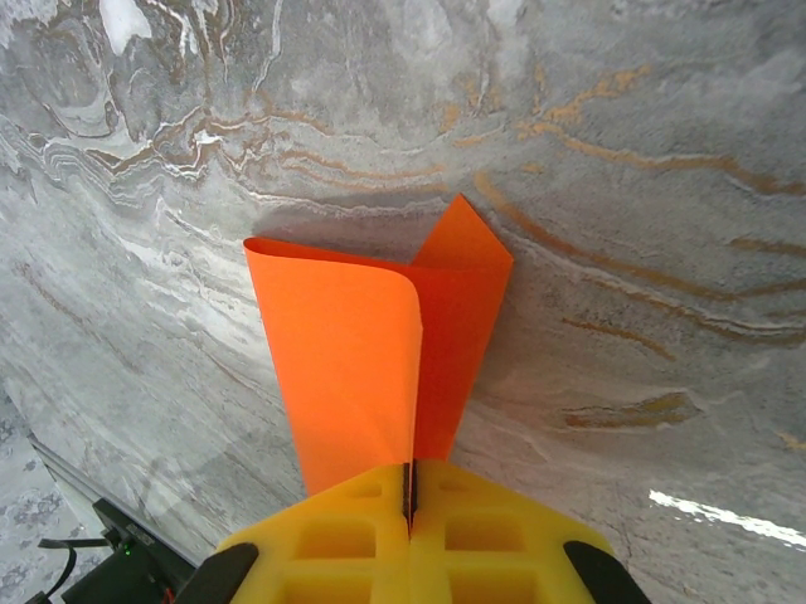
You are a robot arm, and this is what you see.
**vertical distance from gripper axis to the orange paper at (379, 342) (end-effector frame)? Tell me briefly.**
Around 0.6 inches up, I think.

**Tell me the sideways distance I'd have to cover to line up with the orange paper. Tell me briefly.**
Just about 0.3 inches to the left.

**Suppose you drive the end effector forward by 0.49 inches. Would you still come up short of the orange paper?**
yes

